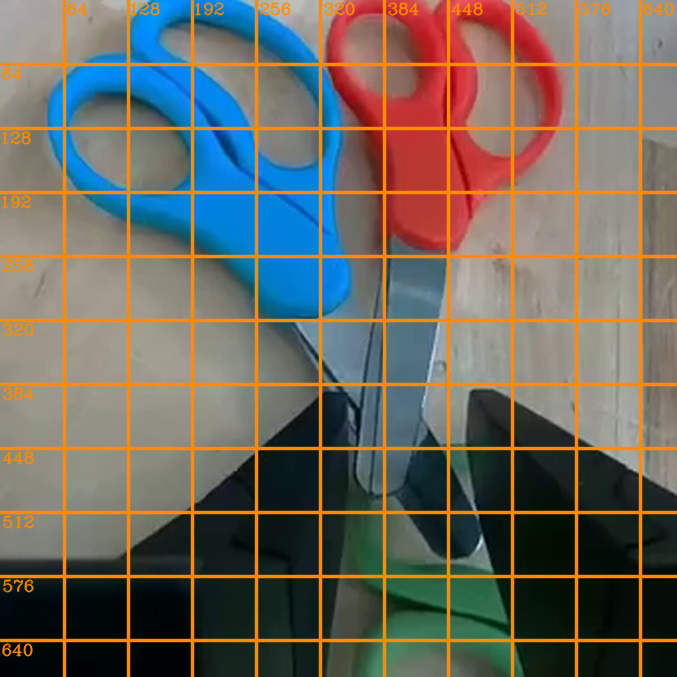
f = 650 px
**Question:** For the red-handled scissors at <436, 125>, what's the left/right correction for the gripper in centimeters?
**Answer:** right: 0.5 cm

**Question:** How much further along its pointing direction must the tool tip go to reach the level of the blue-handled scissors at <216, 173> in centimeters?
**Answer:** 2.7 cm

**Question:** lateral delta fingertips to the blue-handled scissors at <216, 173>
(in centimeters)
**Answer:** left: 3.8 cm

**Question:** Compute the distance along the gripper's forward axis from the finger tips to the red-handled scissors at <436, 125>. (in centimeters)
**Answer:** 4.8 cm

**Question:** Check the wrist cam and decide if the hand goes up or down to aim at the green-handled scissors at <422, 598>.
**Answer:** down

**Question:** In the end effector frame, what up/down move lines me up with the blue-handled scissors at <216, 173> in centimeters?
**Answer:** up: 3.8 cm

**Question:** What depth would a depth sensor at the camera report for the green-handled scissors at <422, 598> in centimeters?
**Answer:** 10.8 cm

